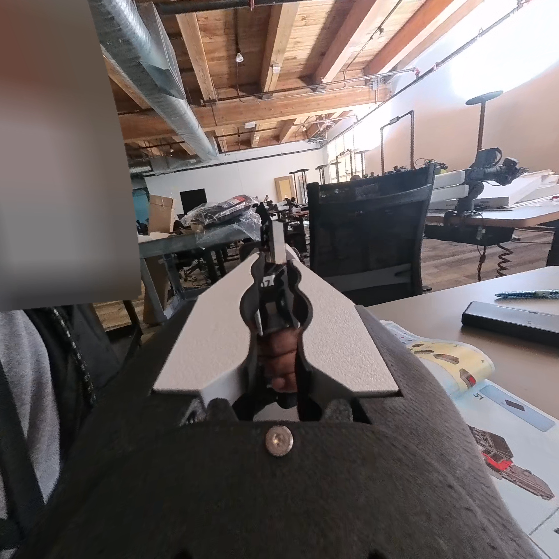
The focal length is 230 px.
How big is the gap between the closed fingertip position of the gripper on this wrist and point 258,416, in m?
0.234

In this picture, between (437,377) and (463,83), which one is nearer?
(437,377)

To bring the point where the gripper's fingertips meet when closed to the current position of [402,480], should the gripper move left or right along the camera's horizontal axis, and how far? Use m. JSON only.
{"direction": "right", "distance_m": 0.025}

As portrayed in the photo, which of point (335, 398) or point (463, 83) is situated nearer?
point (335, 398)

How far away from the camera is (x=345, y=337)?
0.265ft

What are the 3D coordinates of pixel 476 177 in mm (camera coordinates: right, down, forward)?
(852, -442, 1013)

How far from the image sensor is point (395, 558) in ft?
0.122

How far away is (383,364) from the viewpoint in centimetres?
7.2

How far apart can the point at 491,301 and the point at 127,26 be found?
2.932 m

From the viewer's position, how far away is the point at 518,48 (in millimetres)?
3007

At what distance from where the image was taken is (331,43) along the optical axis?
13.346 ft

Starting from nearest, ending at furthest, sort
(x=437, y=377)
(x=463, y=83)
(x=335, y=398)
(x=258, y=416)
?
(x=335, y=398) < (x=437, y=377) < (x=258, y=416) < (x=463, y=83)

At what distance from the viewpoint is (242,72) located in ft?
14.745

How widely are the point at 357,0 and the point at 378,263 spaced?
14.428ft

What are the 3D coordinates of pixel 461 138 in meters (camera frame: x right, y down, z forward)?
(3.018, -2.337, 3.894)

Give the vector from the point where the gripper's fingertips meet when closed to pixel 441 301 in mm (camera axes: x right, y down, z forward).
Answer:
(324, 58, 314)

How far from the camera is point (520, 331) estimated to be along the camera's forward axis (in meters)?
0.333

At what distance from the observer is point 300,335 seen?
3.24 inches

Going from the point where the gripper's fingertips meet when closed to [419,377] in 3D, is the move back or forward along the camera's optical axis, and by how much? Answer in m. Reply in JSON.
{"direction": "back", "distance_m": 0.084}

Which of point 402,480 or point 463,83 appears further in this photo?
point 463,83

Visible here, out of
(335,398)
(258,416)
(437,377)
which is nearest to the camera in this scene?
(335,398)

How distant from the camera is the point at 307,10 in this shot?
10.737ft

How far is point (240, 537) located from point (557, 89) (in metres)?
4.835

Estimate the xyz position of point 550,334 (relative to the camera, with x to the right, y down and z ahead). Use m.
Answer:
(0.359, 0.073, 0.311)

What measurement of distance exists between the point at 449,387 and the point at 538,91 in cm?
473.4

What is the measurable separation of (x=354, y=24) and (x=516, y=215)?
421.2 centimetres

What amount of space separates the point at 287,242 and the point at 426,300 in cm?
324.5
